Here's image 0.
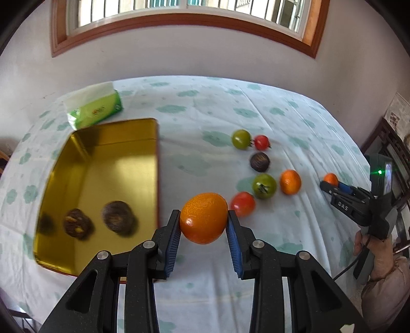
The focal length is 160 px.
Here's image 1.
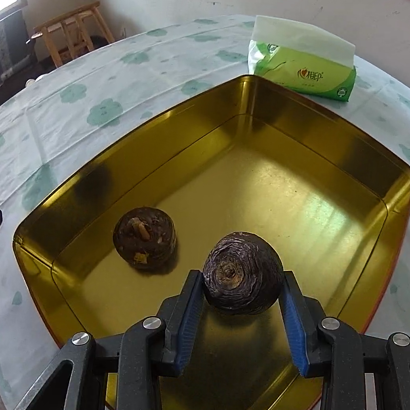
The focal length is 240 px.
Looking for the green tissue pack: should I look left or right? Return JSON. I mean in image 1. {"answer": "right"}
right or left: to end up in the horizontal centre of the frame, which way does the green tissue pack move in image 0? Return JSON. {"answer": "right"}
